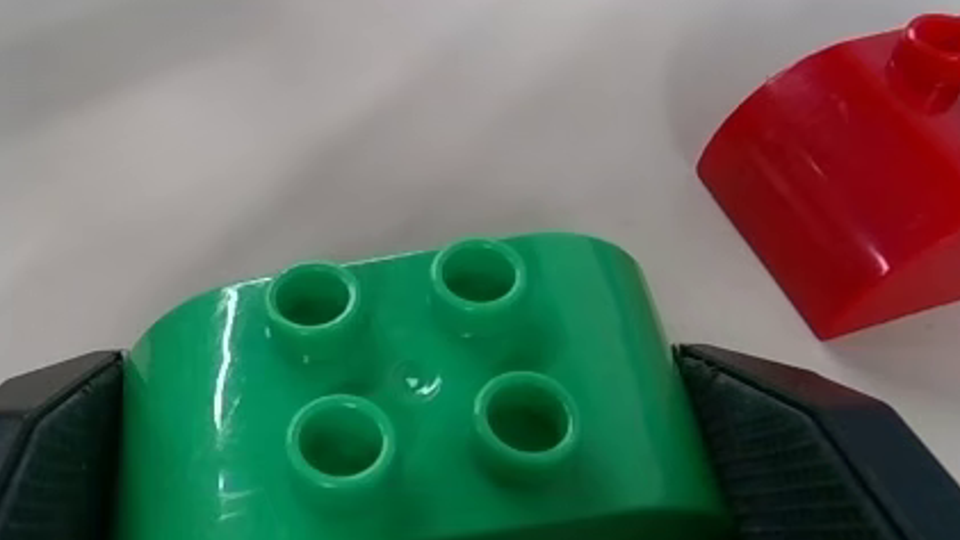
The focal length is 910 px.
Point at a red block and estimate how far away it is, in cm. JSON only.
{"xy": [913, 169], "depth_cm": 10.2}
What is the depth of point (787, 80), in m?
0.115
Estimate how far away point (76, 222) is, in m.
0.121
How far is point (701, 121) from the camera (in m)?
0.131
